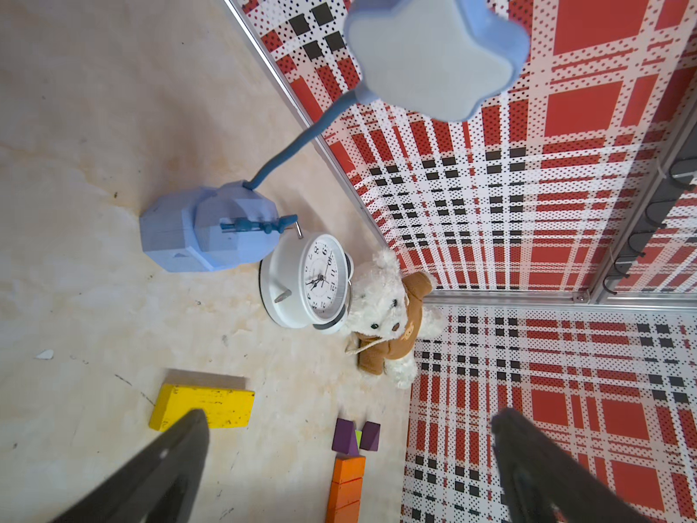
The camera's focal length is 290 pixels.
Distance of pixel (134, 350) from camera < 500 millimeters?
yes
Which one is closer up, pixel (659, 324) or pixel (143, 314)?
pixel (143, 314)
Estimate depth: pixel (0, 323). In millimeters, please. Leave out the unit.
157
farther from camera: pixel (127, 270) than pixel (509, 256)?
no
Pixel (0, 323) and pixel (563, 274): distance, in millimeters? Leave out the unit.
889
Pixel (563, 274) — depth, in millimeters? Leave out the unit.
704
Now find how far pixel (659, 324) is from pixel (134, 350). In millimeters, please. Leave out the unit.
1011
